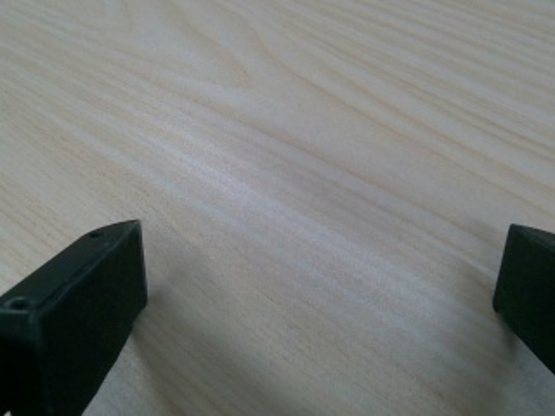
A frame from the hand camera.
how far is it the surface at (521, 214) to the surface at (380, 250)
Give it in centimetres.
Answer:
4.4 centimetres or so.
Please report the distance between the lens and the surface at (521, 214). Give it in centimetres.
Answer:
Estimated at 10.9 centimetres.
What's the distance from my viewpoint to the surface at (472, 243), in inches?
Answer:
4.1 inches from the camera.
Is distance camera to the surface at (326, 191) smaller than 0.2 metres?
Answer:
yes
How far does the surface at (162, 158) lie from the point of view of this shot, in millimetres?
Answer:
Estimated at 119 millimetres.
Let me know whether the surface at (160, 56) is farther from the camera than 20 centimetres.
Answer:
no
